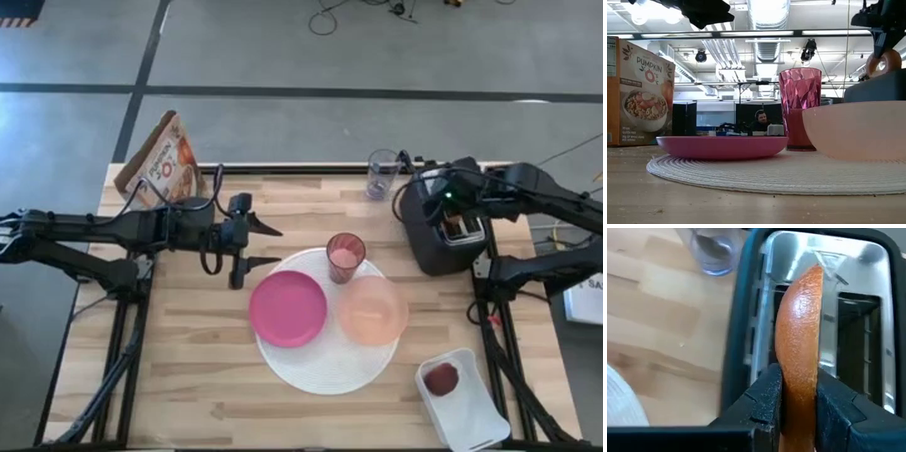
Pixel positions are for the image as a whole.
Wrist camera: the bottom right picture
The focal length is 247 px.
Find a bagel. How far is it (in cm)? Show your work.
Position in the image: (802, 343)
Edges: (781, 367), (818, 368)
Size in the image = √((818 - 781)² + (368 - 367)²) = 37 px
True size ≈ 1.4 cm
Distance = focal length · true size / size in the image = 247 · 1.4 / 37 = 9.3 cm
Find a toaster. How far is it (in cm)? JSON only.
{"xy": [753, 298], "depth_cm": 17.1}
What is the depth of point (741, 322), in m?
0.166
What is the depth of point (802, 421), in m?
0.088
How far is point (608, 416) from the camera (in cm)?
30.7
